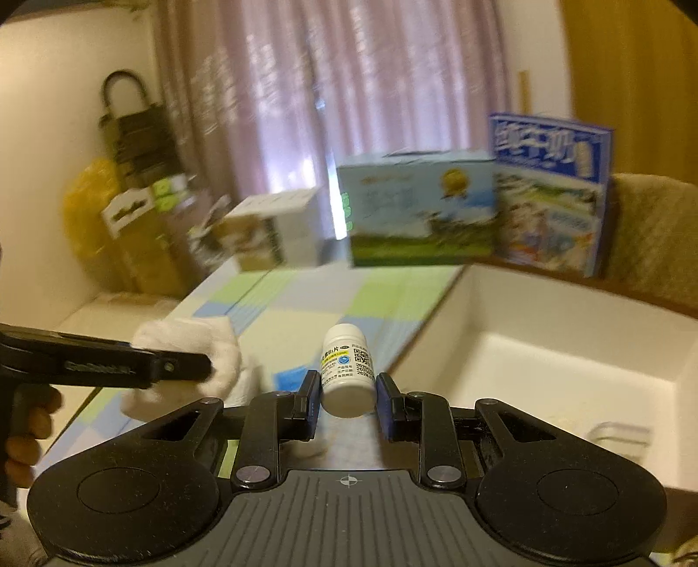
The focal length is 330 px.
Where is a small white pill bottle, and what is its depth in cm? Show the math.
Location: (347, 370)
Edges: (320, 371), (373, 369)
Size in the image = √((373 − 320)² + (371 − 369)²) = 53 px
Physical size ≈ 2.2 cm
Distance = focal length × physical size ÷ size in the image = 330 × 2.2 ÷ 53 = 13.7 cm
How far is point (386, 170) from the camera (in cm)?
52.1
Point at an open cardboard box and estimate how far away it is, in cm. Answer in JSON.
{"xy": [545, 349], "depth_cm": 38.6}
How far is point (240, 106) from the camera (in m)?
1.44
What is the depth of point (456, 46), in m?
1.01
